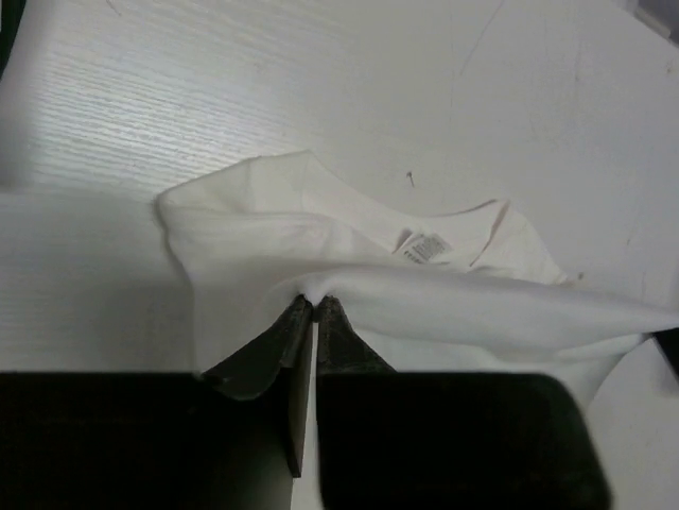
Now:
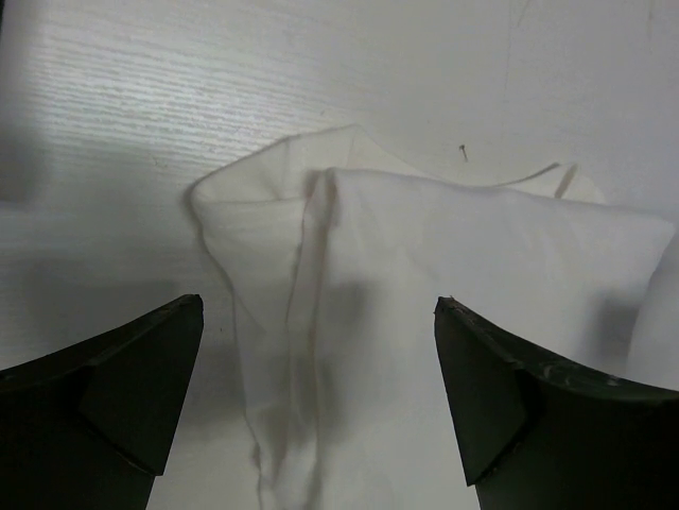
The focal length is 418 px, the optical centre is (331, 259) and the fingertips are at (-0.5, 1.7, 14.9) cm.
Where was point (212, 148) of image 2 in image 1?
[185, 155]
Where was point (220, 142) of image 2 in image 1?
[192, 151]
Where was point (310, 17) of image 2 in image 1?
[278, 54]
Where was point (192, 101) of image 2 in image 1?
[171, 114]
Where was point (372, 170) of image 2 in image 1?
[323, 192]
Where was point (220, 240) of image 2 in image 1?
[182, 241]
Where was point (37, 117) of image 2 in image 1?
[35, 116]
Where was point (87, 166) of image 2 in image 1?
[73, 160]
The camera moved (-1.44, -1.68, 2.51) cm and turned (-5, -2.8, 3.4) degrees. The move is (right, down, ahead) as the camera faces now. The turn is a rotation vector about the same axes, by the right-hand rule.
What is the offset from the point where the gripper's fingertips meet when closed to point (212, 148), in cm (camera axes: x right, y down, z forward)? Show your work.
Match in image 1: (185, 155)
Lens distortion: small
Corrected for the turn = (185, 155) rotated by (5, 2.8, -3.4) degrees = (197, 126)
Shift in y = 126 - 148 = -22 px
Pixels from centre = 126 - 259 = -133 px
Depth = (focal length · move down - pixels from centre · move ahead) / shift = (418 · (-1.68) - (-133) · 2.51) / (-22) = (-702.24 - (-333.83)) / (-22) = -368.41 / (-22) = 16.7 cm
Right of the camera = (x - centre x) · depth / focal length = (212 - 331) · 16.7 / 418 = -4.8 cm
Down from the camera = (y - centre y) · depth / focal length = (148 - 259) · 16.7 / 418 = -4.4 cm
Offset = (right, down, depth) - fingertips = (-4.8, -4.4, 16.7) - (-0.5, 1.7, 14.9) = (-4.3, -6.1, 1.8) cm
Is that point where the fingertips would close? no
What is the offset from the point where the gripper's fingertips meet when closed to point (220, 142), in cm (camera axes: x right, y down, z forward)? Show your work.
Match in image 1: (192, 151)
Lens distortion: small
Corrected for the turn = (192, 151) rotated by (5, 2.8, -3.4) degrees = (204, 121)
Shift in y = 121 - 142 = -21 px
Pixels from centre = 121 - 259 = -138 px
Depth = (focal length · move down - pixels from centre · move ahead) / shift = (418 · (-1.68) - (-138) · 2.51) / (-21) = (-702.24 - (-346.38)) / (-21) = -355.86 / (-21) = 16.9 cm
Right of the camera = (x - centre x) · depth / focal length = (220 - 331) · 16.9 / 418 = -4.5 cm
Down from the camera = (y - centre y) · depth / focal length = (142 - 259) · 16.9 / 418 = -4.7 cm
Offset = (right, down, depth) - fingertips = (-4.5, -4.7, 16.9) - (-0.5, 1.7, 14.9) = (-4.0, -6.4, 2.0) cm
Is that point where the fingertips would close? no
